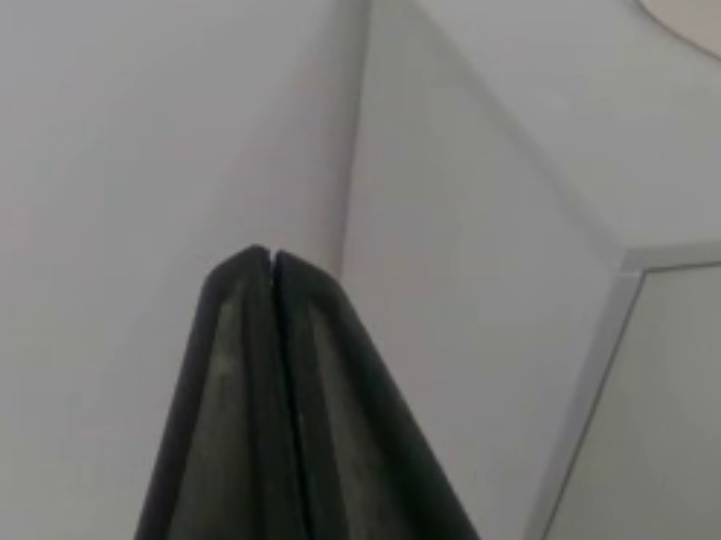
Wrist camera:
Is the spot at (606, 42) farther from the camera than the spot at (56, 526), or is it the other way around? Answer in JSON.
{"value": "spot at (56, 526)"}

Work out how far the spot at (178, 204) is from the spot at (103, 442). Measure in cm. Answer in JSON.
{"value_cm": 21.8}

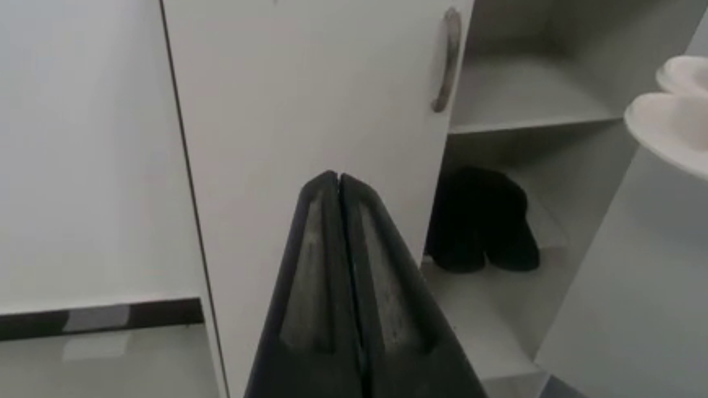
Is the spot at (705, 384) farther from the camera than the spot at (149, 387), or is it the other way around? Answer in JSON.
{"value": "spot at (149, 387)"}

Work out how far the spot at (95, 95) is from the spot at (705, 384). Measure in cm. Answer in JSON.
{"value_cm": 81.3}

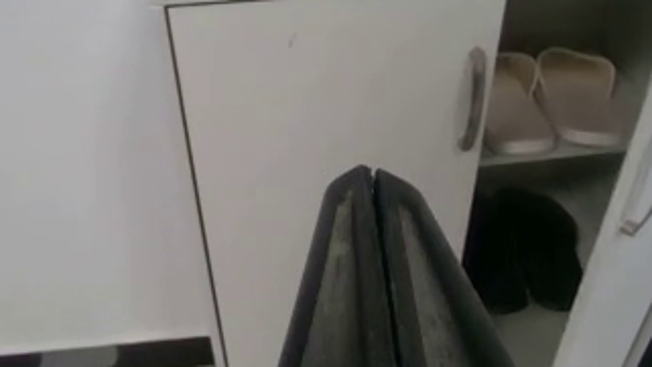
Is the spot at (3, 345) farther from the camera than the spot at (433, 43), or is it the other way around? Answer in JSON.
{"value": "spot at (3, 345)"}

Work out how far the spot at (305, 13) is from the spot at (3, 345). Measure in cm. Answer in JSON.
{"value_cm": 78.6}

